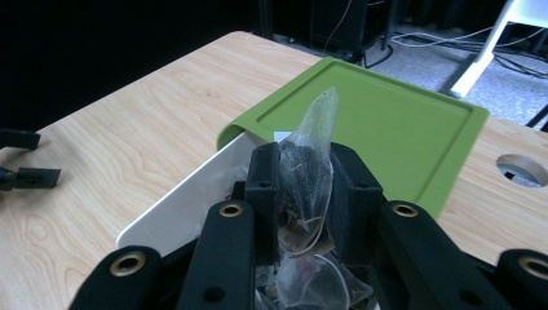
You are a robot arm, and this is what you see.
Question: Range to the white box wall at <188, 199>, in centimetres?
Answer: 19.1 centimetres

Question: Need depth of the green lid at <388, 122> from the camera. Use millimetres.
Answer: 198 millimetres

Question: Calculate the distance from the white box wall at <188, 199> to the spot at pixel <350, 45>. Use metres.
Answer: 1.523 metres

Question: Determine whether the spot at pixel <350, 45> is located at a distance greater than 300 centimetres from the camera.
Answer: no

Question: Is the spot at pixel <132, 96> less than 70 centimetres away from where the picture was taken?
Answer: yes

